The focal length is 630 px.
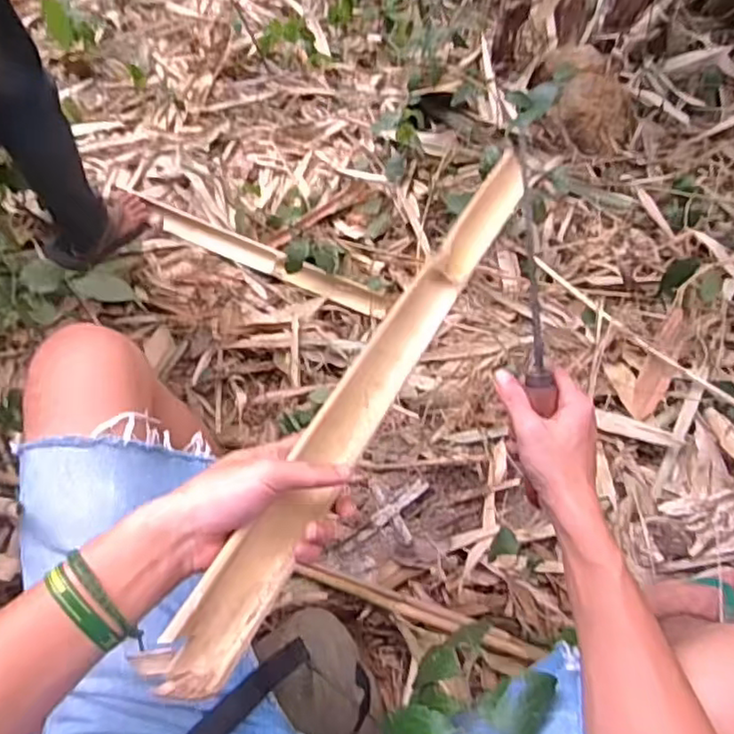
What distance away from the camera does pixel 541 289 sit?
1319 mm

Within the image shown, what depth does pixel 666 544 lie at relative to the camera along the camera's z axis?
98.3cm

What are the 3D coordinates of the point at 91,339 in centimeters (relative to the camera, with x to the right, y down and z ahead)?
(-25.3, -2.5, 58.2)

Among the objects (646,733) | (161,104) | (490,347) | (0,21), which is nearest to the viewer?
(646,733)

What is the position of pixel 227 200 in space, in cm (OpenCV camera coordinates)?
(-30.3, -36.1, 136.8)

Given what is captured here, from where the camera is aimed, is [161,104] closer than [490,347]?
No

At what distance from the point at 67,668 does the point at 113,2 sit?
2134 millimetres

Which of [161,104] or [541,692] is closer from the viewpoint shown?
[541,692]

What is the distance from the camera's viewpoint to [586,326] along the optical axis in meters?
1.21

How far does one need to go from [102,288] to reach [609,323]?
96.6cm

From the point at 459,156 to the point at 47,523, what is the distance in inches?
50.52

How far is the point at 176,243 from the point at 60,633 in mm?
1086

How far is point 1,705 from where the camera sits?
34.9cm

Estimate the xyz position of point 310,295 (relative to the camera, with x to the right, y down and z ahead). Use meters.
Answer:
(-0.114, -0.145, 1.277)

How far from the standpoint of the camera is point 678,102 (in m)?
2.09

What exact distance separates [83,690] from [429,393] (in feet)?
2.31

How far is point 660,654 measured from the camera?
1.497 feet

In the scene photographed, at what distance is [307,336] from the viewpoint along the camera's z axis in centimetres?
121.1

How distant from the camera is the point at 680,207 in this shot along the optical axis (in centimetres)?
152.3

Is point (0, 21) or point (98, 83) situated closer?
point (0, 21)

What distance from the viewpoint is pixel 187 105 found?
1493 mm

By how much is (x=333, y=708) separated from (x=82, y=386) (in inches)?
17.49

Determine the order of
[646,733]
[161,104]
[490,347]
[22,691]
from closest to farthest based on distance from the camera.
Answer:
1. [22,691]
2. [646,733]
3. [490,347]
4. [161,104]
